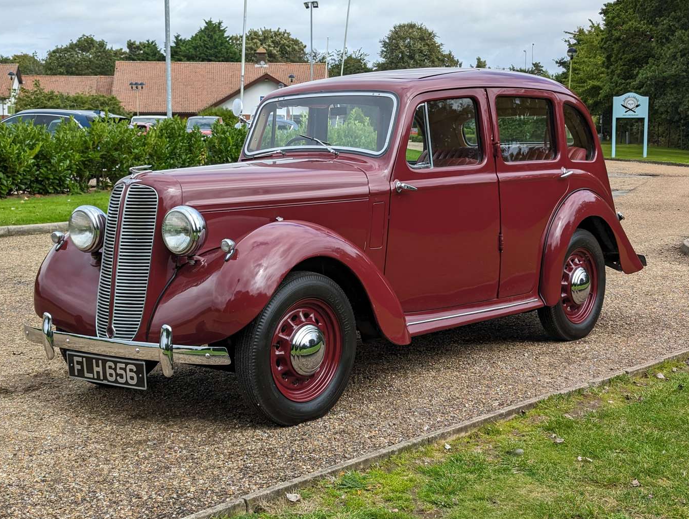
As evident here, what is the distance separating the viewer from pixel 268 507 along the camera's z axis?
3.59 metres

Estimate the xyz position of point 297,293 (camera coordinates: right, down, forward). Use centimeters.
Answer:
(-25, 18, 446)

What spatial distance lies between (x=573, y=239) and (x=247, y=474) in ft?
11.6

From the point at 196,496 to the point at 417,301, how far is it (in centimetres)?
223

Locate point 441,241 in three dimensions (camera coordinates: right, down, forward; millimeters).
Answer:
(643, -117, 5489)

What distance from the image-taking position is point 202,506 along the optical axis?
141 inches

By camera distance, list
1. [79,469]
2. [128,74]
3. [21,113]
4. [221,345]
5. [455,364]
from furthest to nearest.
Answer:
[128,74], [21,113], [455,364], [221,345], [79,469]

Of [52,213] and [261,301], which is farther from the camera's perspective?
[52,213]

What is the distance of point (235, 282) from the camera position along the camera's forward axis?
426cm

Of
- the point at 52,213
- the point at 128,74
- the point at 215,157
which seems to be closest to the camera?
the point at 52,213

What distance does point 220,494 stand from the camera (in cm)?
370

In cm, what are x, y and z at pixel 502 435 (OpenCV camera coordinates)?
(85, 95, 447)

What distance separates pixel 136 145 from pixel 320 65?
57.2 meters

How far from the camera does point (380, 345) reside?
21.2 ft

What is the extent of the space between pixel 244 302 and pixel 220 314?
0.44 feet

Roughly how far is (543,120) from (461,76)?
0.91 metres

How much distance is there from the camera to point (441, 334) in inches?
266

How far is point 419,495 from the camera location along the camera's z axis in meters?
3.71

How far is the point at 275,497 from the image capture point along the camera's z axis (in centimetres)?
365

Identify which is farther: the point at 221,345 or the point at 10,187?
the point at 10,187

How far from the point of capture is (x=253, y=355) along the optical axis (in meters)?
4.31

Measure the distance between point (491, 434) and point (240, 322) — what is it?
1490mm

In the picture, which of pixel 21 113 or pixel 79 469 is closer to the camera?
pixel 79 469
